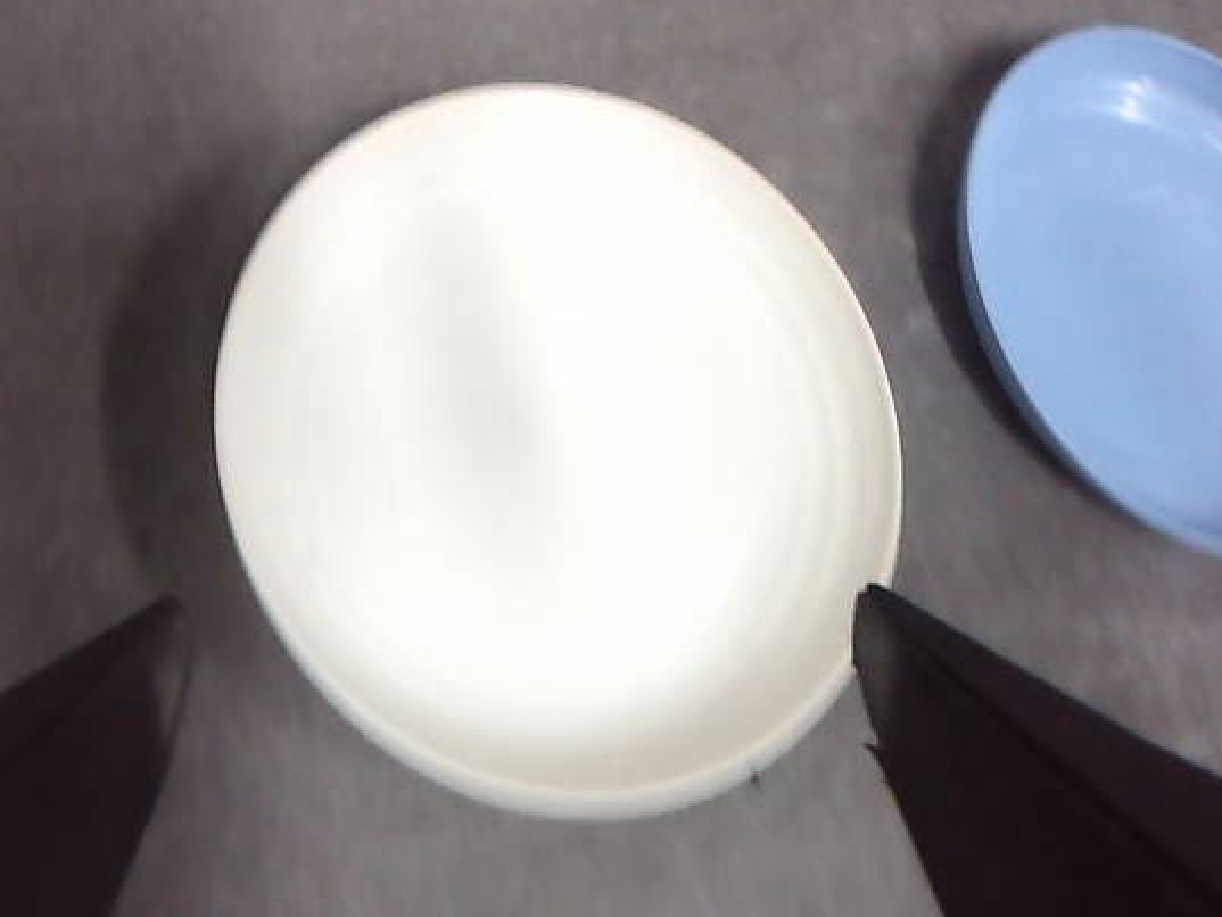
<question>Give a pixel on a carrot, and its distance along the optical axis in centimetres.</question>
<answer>The camera can't see the carrot from here.</answer>
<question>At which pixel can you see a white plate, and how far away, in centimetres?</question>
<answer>(556, 442), 31 centimetres</answer>
